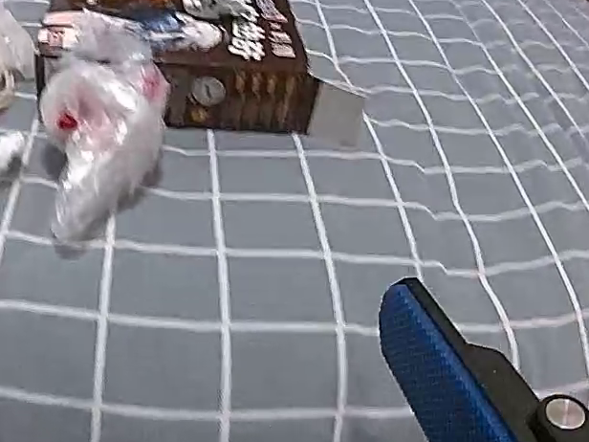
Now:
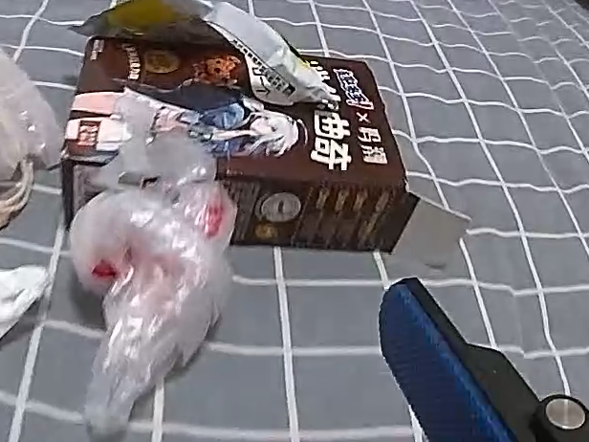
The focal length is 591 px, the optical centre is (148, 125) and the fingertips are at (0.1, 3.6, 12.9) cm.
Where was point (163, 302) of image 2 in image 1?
[109, 138]
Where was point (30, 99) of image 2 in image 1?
[11, 29]
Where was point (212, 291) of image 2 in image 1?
[149, 136]
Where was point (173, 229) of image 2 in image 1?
[116, 86]
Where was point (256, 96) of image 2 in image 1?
[187, 12]
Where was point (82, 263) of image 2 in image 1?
[50, 120]
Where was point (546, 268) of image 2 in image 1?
[454, 153]
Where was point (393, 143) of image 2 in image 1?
[301, 46]
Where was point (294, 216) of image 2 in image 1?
[220, 99]
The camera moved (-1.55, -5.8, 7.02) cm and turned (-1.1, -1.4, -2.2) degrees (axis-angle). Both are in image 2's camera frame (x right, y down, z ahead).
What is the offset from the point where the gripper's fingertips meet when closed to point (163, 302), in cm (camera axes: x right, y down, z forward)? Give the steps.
Same point in image 1: (109, 138)
Lens distortion: small
Corrected for the turn = (109, 138) rotated by (1.1, 1.4, 2.2) degrees = (123, 125)
Parallax in y = 125 - 302 = -177 px
Pixels from centre = 125 - 125 = 0 px
Depth = (focal length * move down - pixels from centre * move ahead) / parallax = (591 * (-5.8) - 0 * 7.02) / (-177) = (-3427.8 - 0) / (-177) = -3427.8 / (-177) = 19.4 cm
Right of the camera: about 0.5 cm
Down from the camera: about 6.0 cm
Offset = (right, down, depth) - fingertips = (0.5, 6.0, 19.4) - (0.1, 3.6, 12.9) = (0.4, 2.4, 6.5) cm
Between the fingers? no
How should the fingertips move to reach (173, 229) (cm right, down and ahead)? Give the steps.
Same point in image 1: (116, 86)
Lens distortion: small
Corrected for the turn = (116, 86) rotated by (1.1, 1.4, 2.2) degrees = (132, 74)
Parallax in y = 74 - 229 = -155 px
Pixels from centre = 74 - 125 = -51 px
Depth = (focal length * move down - pixels from centre * move ahead) / parallax = (591 * (-5.8) - (-51) * 7.02) / (-155) = (-3427.8 - (-358.02)) / (-155) = -3069.78 / (-155) = 19.8 cm
Right of the camera = (x - centre x) * depth / focal length = (173 - 148) * 19.8 / 591 = 0.8 cm
Down from the camera = (y - centre y) * depth / focal length = (229 - 125) * 19.8 / 591 = 3.5 cm
Offset = (right, down, depth) - fingertips = (0.8, 3.5, 19.8) - (0.1, 3.6, 12.9) = (0.7, -0.1, 6.9) cm
Between the fingers? no
